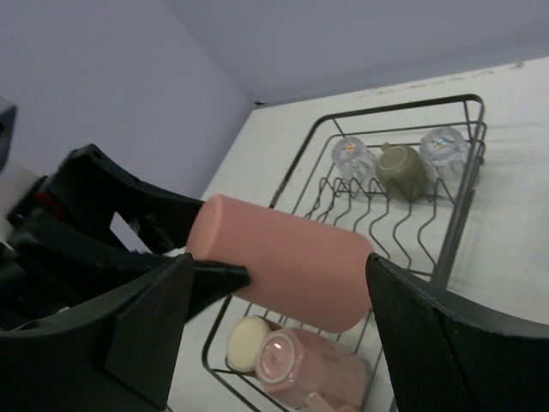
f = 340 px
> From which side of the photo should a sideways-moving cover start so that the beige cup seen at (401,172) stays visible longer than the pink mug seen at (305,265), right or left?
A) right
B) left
B
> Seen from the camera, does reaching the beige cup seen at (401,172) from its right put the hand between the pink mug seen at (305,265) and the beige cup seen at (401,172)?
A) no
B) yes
A
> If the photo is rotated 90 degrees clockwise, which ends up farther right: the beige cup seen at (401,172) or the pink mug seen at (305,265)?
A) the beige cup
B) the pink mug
A
